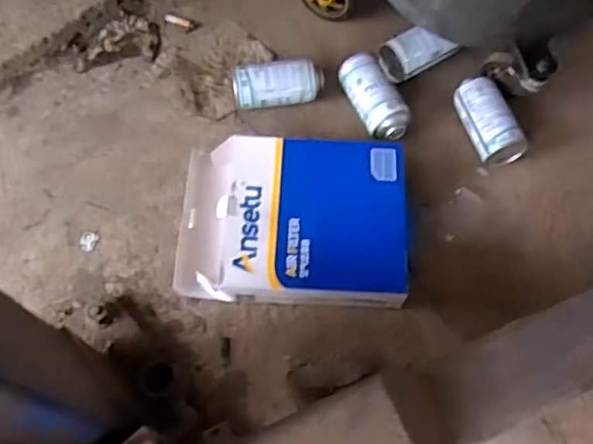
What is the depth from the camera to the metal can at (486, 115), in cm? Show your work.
Opposite edges: (468, 78), (509, 163)
Actual size parallel to the image plane ≈ 14.0 cm
Size in pixels = √((509 − 468)² + (163 − 78)²) = 94 px
Focal length ≈ 590 px
Depth = focal length × actual size / size in pixels = 590 × 14.0 / 94 = 87.9 cm
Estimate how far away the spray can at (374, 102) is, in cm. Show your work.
Opposite edges: (351, 56), (400, 138)
Actual size parallel to the image plane ≈ 14.4 cm
Size in pixels = √((400 − 351)² + (138 − 56)²) = 96 px
Depth = focal length × actual size / size in pixels = 590 × 14.4 / 96 = 88.5 cm
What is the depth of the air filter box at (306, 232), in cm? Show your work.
Opposite edges: (180, 221), (407, 221)
Actual size parallel to the image plane ≈ 31.0 cm
Size in pixels = 407 − 180 = 227 px
Depth = focal length × actual size / size in pixels = 590 × 31.0 / 227 = 80.6 cm
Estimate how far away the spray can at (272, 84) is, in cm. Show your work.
Opposite edges: (232, 88), (323, 78)
Actual size parallel to the image plane ≈ 13.9 cm
Size in pixels = √((323 − 232)² + (88 − 78)²) = 92 px
Depth = focal length × actual size / size in pixels = 590 × 13.9 / 92 = 89.1 cm
